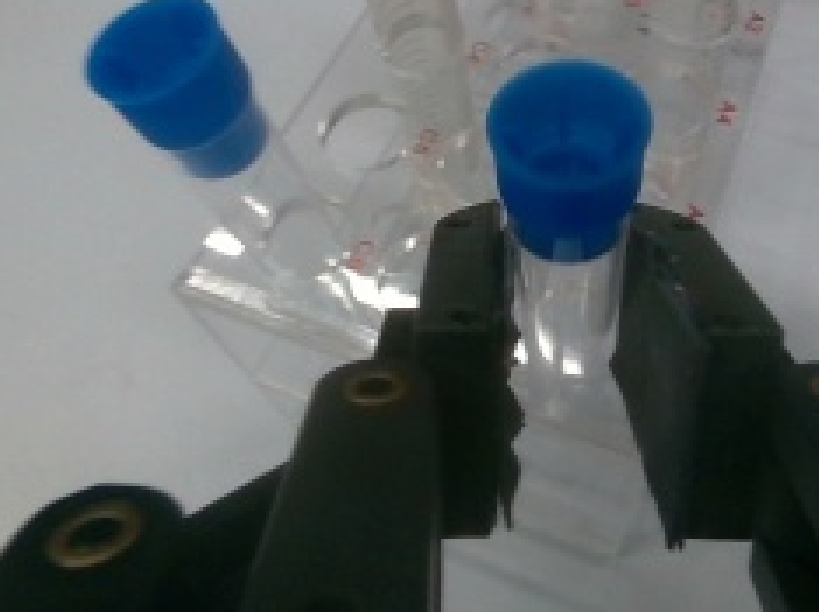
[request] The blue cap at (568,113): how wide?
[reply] About 0.6 in
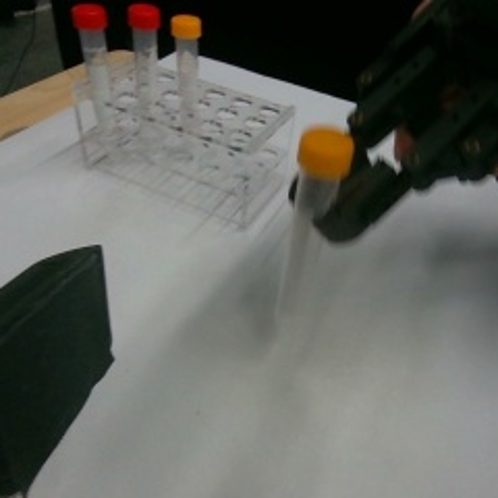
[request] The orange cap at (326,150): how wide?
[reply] About 0.8 in
